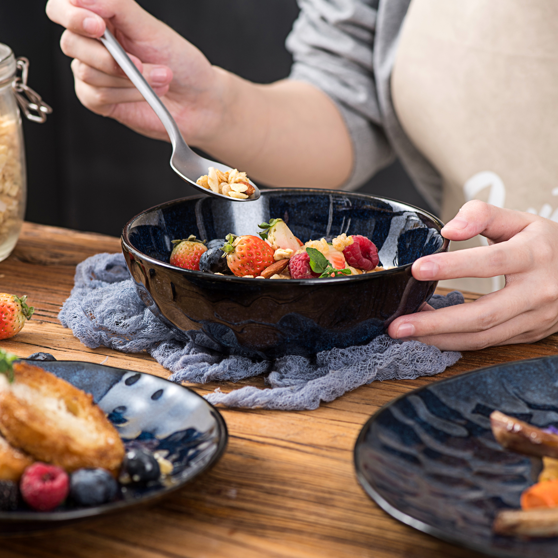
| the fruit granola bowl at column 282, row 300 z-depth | 50.0cm |
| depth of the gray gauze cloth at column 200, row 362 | 53.4cm |
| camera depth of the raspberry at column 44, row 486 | 38.9cm |
